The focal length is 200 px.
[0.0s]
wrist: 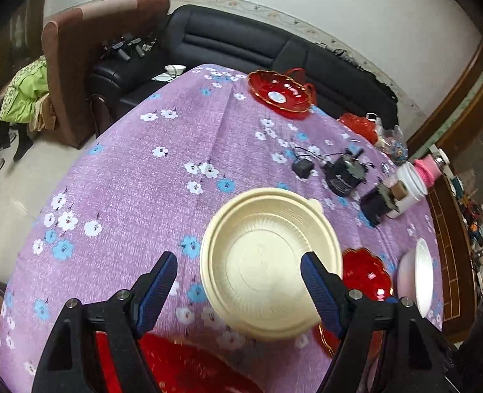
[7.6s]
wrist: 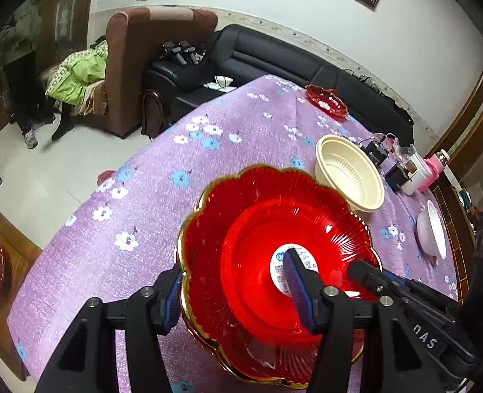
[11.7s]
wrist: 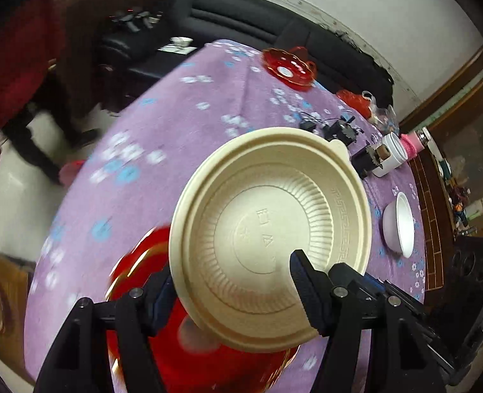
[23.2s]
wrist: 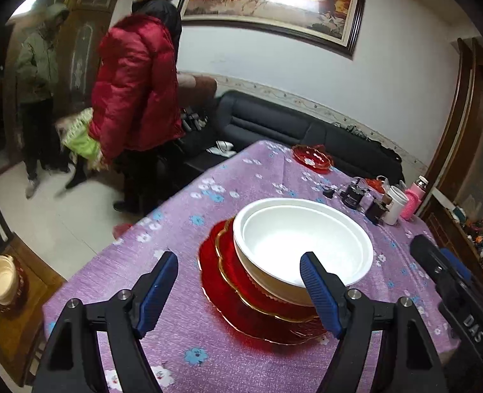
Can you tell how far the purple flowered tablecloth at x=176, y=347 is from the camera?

6.2 inches

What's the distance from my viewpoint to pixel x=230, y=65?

65.4 inches

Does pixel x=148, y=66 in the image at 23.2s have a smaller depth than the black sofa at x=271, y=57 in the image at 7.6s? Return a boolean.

True

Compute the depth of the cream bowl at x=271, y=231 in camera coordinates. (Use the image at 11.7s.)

5.7 inches

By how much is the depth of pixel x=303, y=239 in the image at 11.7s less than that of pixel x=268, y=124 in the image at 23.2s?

56.4 inches

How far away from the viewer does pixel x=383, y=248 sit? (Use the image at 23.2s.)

16.1 inches

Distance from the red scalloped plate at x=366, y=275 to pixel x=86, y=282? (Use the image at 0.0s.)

13.9 inches

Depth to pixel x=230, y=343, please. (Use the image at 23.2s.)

7.0 inches

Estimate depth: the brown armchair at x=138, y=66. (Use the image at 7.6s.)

34.7 inches

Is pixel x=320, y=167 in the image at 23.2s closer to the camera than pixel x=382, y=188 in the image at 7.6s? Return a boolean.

False

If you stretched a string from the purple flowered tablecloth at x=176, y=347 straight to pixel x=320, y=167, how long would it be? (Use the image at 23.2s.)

29.3 inches

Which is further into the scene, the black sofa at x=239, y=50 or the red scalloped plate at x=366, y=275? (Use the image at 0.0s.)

The black sofa

